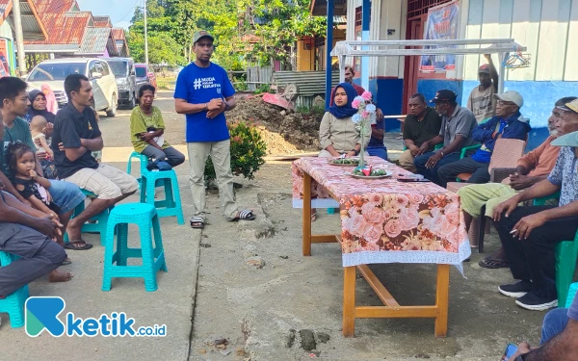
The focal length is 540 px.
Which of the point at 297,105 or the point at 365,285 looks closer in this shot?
the point at 365,285

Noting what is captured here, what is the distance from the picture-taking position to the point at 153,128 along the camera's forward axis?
656cm

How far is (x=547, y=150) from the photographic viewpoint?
4.49 m

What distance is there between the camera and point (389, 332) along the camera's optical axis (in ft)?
11.2

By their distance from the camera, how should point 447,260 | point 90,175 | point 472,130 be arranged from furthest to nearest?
point 472,130 > point 90,175 > point 447,260

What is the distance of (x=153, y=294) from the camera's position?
396cm

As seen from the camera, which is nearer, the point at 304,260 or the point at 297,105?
the point at 304,260

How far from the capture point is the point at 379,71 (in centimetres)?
1151

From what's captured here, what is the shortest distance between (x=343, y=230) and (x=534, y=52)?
5.63 m

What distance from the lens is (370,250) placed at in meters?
3.22

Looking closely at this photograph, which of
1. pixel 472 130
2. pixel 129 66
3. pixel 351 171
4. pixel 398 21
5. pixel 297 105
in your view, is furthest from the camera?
pixel 129 66

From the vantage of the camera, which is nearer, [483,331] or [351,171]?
[483,331]

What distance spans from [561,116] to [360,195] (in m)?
1.80

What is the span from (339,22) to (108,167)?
14785 mm

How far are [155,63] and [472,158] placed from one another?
4600cm

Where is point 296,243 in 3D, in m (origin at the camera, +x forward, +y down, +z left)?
(5.25, 0.61, -0.07)

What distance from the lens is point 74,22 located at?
3238cm

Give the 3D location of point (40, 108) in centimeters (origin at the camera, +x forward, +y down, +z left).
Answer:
(638, -85, 292)

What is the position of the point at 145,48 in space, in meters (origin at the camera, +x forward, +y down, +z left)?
(39.62, -9.64, 10.45)

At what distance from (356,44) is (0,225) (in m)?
4.08

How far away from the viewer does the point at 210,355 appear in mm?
3207

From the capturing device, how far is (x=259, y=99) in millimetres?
14930

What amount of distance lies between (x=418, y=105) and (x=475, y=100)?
0.87 metres
